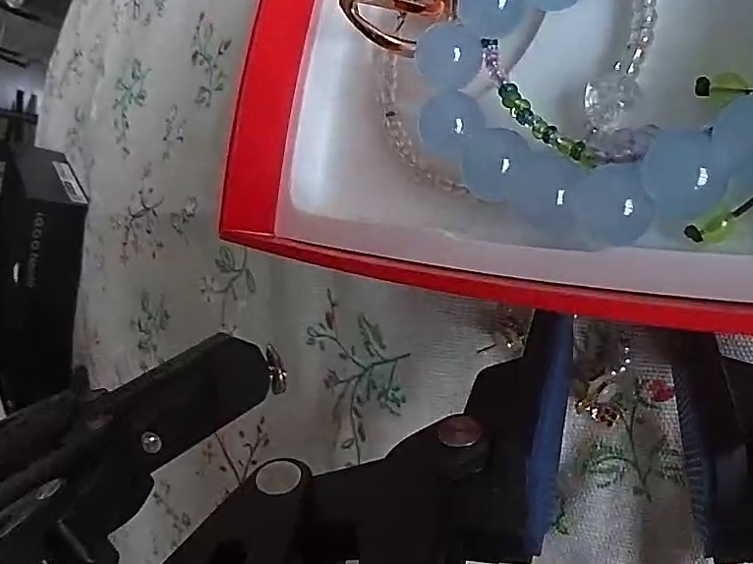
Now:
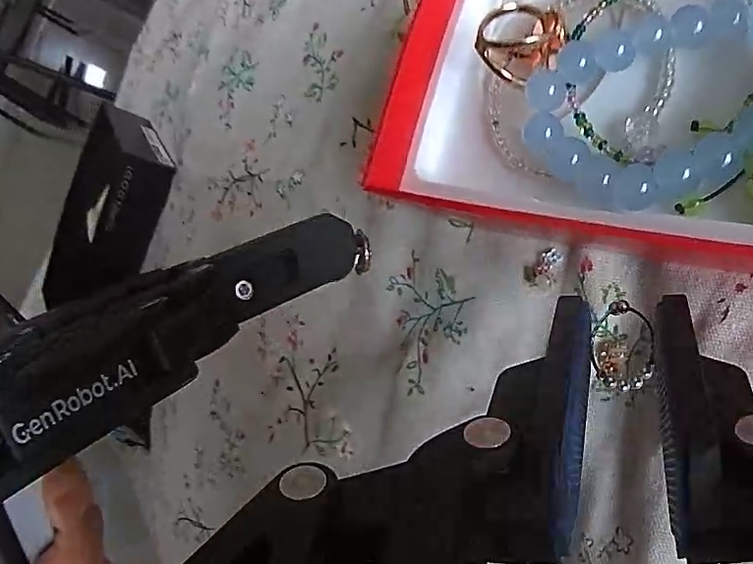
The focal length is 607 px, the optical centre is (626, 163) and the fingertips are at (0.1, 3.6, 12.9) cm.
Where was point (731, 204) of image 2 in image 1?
out of view
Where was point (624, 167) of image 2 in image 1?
[590, 170]
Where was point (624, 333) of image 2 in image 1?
[619, 395]
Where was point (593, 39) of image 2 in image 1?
out of view
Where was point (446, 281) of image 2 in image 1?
[371, 331]
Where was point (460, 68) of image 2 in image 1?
[340, 40]
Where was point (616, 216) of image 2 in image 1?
[593, 262]
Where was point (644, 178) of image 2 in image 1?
[626, 187]
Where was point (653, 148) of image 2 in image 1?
[635, 131]
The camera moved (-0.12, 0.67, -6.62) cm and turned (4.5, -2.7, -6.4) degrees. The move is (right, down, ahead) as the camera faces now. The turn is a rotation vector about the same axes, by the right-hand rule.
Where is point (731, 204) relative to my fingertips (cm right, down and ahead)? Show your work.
Match in image 1: out of view, so can't triangulate
Estimated depth ≈ 14.7 cm
Right of the camera = (x - centre x) × depth / focal length = (731 - 626) × 14.7 / 607 = 2.5 cm
Down from the camera = (y - centre y) × depth / focal length = (204 - 163) × 14.7 / 607 = 1.0 cm
Offset = (right, down, depth) - fingertips = (2.5, 1.0, 14.7) - (0.1, 3.6, 12.9) = (2.4, -2.6, 1.8) cm
If I closed now, would that point be between the fingertips? no
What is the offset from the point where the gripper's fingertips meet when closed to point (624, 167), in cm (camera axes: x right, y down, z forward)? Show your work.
Match in image 1: (590, 170)
Lens distortion: small
Without the rotation = (590, 170) rotated by (-4.5, 2.7, 6.4) degrees = (615, 215)
Parallax in y = 215 - 167 = 48 px
Pixels from centre = 215 - 163 = 52 px
Depth = (focal length × move down - pixels from centre × move ahead) / parallax = (607 × 0.67 - 52 × (-6.62)) / 48 = (406.69 - (-344.24)) / 48 = 750.93 / 48 = 15.6 cm
Right of the camera = (x - centre x) × depth / focal length = (624 - 626) × 15.6 / 607 = -0.1 cm
Down from the camera = (y - centre y) × depth / focal length = (167 - 163) × 15.6 / 607 = 0.1 cm
Offset = (right, down, depth) - fingertips = (-0.1, 0.1, 15.6) - (0.1, 3.6, 12.9) = (-0.2, -3.5, 2.7) cm
If I closed now, would that point be between the fingertips? no
